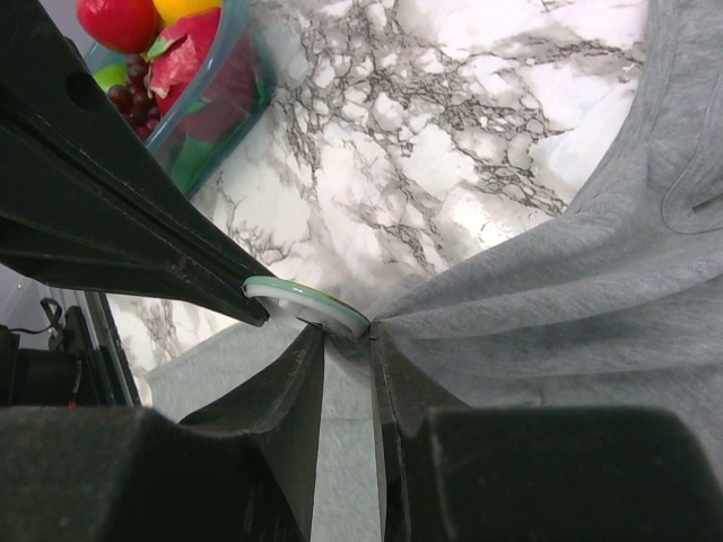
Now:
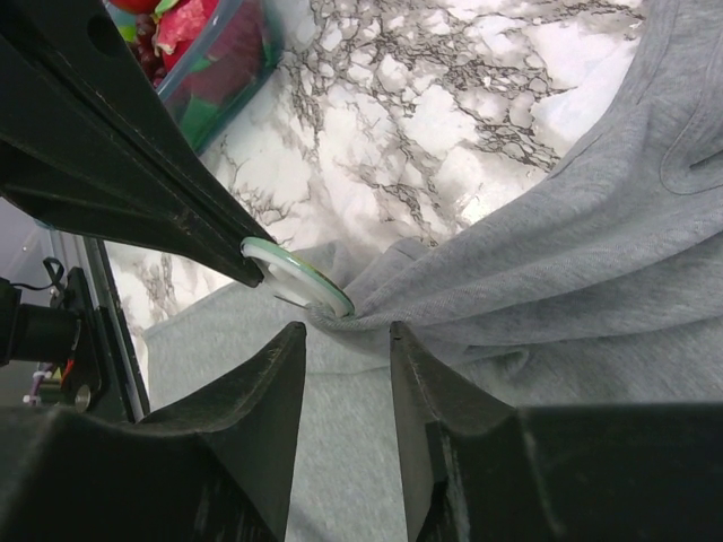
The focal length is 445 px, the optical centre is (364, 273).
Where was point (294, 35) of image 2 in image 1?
[286, 71]
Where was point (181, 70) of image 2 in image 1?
[176, 114]
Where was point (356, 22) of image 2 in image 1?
[348, 59]
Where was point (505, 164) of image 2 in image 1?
[506, 205]
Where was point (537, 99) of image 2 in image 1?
[534, 141]
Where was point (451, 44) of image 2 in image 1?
[445, 83]
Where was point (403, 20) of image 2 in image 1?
[396, 58]
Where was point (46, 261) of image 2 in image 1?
[44, 302]
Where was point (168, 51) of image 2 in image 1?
[162, 95]
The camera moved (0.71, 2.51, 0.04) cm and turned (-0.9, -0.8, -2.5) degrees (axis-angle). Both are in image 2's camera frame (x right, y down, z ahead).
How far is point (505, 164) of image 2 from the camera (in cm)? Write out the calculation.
Same point in image 1: (506, 205)
Lens distortion: small
Corrected for the turn = (506, 205) rotated by (0.9, 0.8, 2.5) degrees = (516, 204)
Shift in y = 204 - 164 = 40 px
Pixels from centre = 204 - 273 = -69 px
Depth = (focal length · move down - pixels from centre · move ahead) / shift = (445 · 2.51 - (-69) · 0.04) / 40 = (1116.95 - (-2.76)) / 40 = 1119.71 / 40 = 28.0 cm
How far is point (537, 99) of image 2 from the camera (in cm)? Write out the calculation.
Same point in image 1: (534, 141)
Lens distortion: small
Corrected for the turn = (534, 141) rotated by (0.9, 0.8, 2.5) degrees = (548, 140)
Shift in y = 140 - 99 = 41 px
Pixels from centre = 140 - 273 = -133 px
Depth = (focal length · move down - pixels from centre · move ahead) / shift = (445 · 2.51 - (-133) · 0.04) / 41 = (1116.95 - (-5.32)) / 41 = 1122.27 / 41 = 27.4 cm
